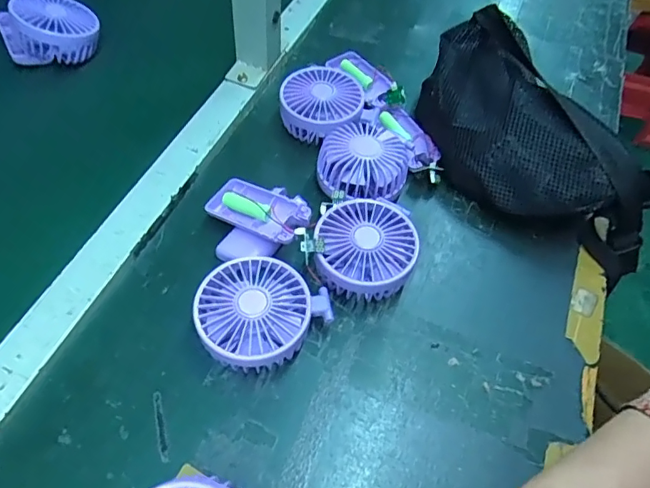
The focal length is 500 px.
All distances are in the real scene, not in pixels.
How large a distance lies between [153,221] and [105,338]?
0.378ft

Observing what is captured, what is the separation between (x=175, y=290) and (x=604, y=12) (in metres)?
0.72

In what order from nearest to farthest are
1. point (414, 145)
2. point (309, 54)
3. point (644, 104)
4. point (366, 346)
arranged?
point (366, 346), point (414, 145), point (309, 54), point (644, 104)

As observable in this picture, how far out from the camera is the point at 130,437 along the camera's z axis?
1.169 feet

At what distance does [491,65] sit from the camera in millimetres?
536

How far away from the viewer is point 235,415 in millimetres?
370

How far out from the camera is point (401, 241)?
1.373 ft

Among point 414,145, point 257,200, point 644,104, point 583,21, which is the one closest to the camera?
point 257,200

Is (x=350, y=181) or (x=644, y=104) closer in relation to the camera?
(x=350, y=181)

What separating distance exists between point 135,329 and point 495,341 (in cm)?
29.7

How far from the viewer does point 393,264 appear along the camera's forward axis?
0.41 metres

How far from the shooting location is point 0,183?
790 mm

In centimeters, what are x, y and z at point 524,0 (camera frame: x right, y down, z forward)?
(29.5, -36.0, 73.8)

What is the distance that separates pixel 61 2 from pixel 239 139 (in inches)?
10.66

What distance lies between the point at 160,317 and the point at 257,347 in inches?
3.81

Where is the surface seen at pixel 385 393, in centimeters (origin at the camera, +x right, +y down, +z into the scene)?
(4.7, 11.6, 38.5)

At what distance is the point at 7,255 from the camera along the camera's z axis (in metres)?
0.82

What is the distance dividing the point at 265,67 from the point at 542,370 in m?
0.43

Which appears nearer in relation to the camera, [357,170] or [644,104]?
[357,170]

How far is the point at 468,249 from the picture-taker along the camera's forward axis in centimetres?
47.1

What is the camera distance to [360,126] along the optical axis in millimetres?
491

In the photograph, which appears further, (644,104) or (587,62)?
(644,104)

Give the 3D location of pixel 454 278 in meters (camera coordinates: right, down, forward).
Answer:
(0.118, 0.031, 0.455)
